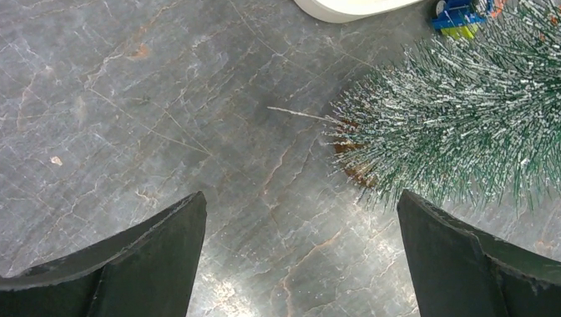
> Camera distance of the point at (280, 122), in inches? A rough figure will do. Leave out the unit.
15
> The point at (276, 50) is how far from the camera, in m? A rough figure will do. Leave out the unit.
0.38
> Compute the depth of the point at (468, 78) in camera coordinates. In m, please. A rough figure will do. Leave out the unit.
0.18
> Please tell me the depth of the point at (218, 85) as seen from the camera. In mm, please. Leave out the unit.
368
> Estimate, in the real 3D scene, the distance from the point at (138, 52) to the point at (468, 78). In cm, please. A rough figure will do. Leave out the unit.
30
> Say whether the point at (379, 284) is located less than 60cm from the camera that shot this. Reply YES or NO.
YES
